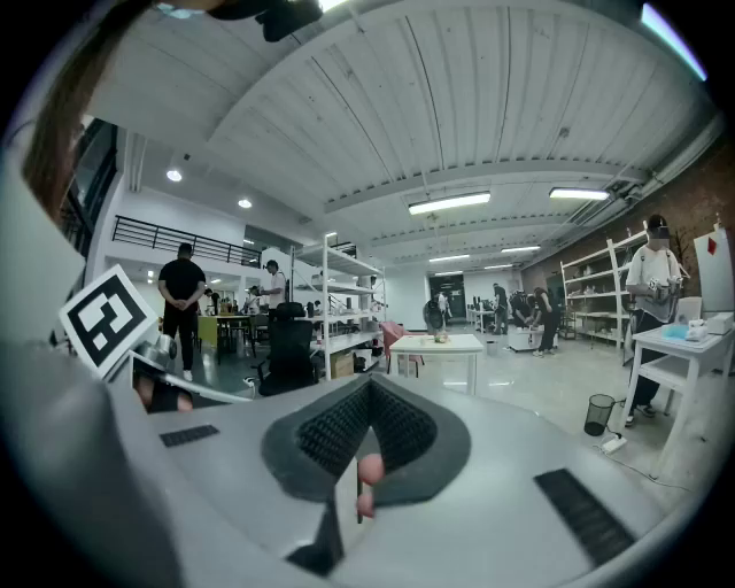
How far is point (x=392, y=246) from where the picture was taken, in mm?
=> 4924 millimetres
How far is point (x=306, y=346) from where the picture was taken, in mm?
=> 1822 millimetres
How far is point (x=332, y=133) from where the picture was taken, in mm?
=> 1506 millimetres
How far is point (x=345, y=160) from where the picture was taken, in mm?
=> 1921 millimetres
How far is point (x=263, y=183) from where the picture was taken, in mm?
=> 2119 millimetres
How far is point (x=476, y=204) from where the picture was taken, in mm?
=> 2813 millimetres
